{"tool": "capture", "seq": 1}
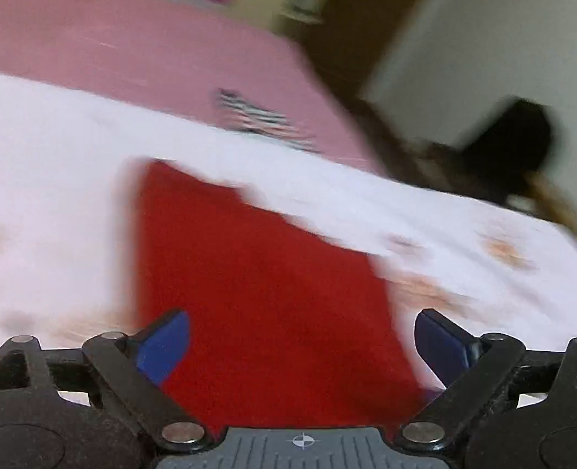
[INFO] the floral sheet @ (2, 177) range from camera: 25.8 centimeters
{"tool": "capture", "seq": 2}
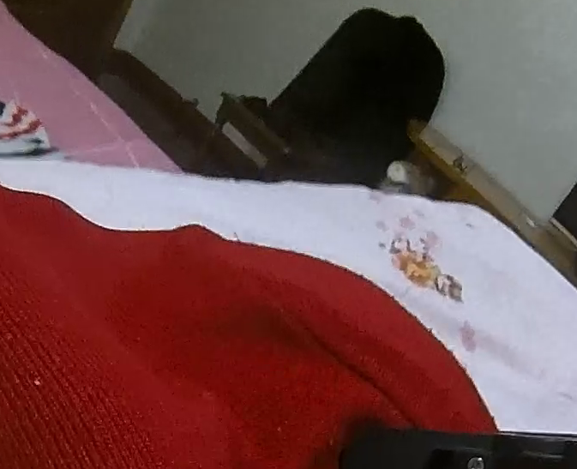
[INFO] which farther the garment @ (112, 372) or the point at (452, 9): the point at (452, 9)
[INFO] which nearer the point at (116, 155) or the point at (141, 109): the point at (116, 155)
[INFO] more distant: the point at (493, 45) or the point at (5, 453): the point at (493, 45)
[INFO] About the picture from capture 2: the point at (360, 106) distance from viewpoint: 243.4 centimeters
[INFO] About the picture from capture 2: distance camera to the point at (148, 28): 345.2 centimeters
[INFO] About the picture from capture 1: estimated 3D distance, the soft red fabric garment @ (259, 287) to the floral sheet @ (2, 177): 22.1 centimeters
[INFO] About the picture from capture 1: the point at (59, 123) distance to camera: 33.3 centimeters
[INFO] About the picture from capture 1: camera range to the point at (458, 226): 57.3 centimeters
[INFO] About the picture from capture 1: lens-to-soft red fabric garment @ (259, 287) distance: 30.0 centimeters
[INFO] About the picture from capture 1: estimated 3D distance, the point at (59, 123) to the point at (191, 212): 16.3 centimeters
